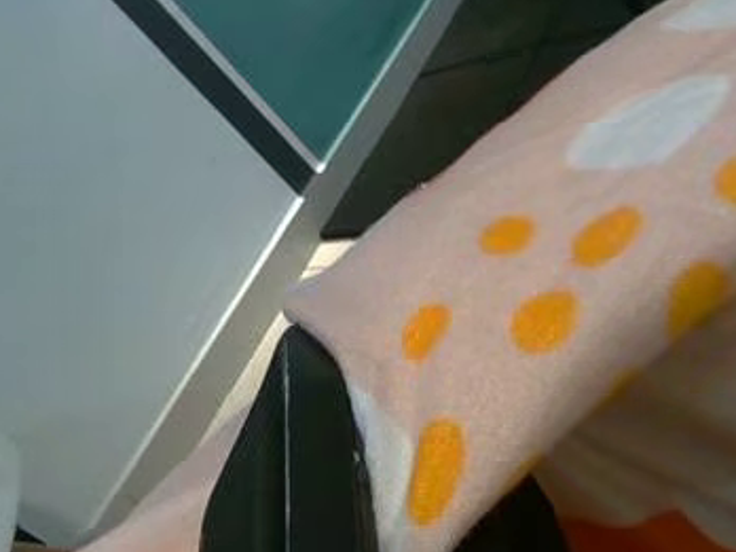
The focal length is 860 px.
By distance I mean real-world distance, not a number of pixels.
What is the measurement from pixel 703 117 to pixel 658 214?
1.3cm

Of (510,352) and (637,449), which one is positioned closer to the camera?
(510,352)

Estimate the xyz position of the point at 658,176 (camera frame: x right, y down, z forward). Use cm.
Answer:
(2.4, -0.9, 7.4)

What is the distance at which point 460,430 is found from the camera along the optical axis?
68 mm

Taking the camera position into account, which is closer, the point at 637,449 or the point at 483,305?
the point at 483,305

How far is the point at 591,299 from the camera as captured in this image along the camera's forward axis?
0.07 metres

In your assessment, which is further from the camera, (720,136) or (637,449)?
(637,449)

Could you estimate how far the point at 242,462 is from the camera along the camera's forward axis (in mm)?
74

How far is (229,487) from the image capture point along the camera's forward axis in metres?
0.07

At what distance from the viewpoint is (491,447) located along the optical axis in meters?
0.07

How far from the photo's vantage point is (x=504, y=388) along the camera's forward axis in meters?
0.07

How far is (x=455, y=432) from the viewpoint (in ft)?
0.22

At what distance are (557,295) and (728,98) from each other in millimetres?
26

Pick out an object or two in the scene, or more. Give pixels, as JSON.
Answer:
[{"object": "dotted fabric", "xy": [709, 354]}]

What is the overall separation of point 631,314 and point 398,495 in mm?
22

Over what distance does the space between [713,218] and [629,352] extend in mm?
12

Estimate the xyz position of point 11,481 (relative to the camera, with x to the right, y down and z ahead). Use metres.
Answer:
(-0.435, 0.250, 1.025)

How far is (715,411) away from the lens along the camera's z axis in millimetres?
95
